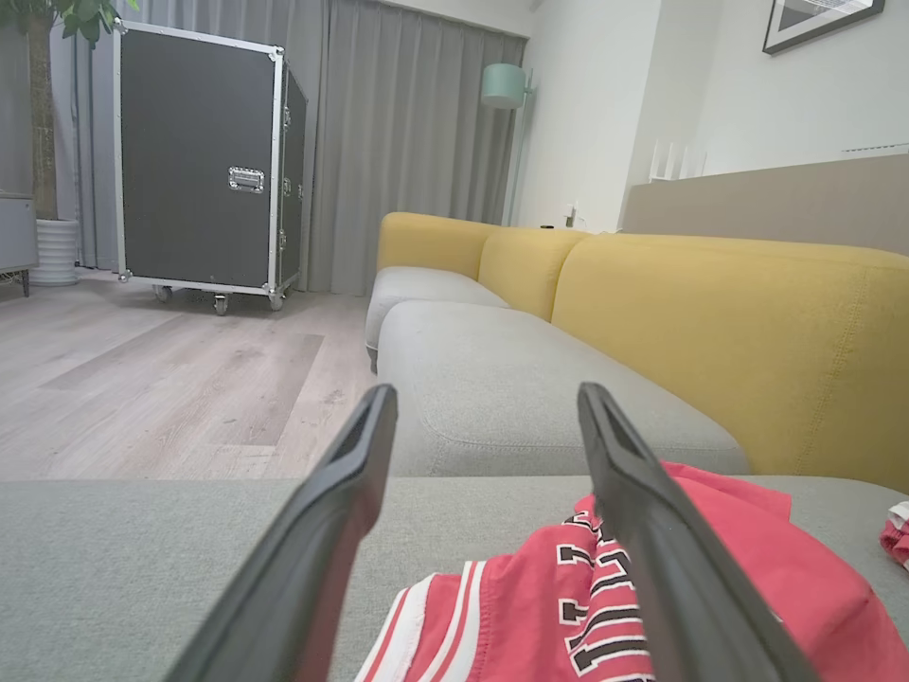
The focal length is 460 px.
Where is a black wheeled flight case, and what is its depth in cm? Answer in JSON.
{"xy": [201, 161], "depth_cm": 214.5}
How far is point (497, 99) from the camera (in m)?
3.010
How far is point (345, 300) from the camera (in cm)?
320.9
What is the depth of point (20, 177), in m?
2.429
